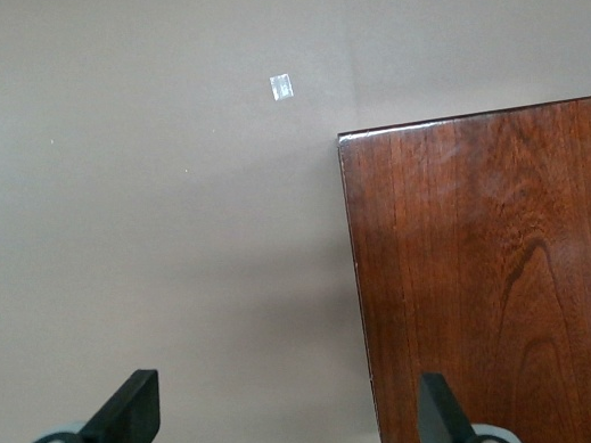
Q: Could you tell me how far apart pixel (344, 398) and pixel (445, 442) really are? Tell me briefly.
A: The 3D distance between pixel (344, 398) and pixel (445, 442) comes to 54.7 cm.
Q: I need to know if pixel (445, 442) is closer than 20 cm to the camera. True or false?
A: True
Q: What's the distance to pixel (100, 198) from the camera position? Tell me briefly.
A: From the viewpoint of this photo, pixel (100, 198) is 60.4 cm away.
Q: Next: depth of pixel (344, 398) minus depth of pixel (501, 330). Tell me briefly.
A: The difference in camera distance, pixel (344, 398) minus pixel (501, 330), is 24.5 cm.
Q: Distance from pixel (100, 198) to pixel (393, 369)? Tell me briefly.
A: Going straight from pixel (393, 369) to pixel (100, 198) covers 44.0 cm.
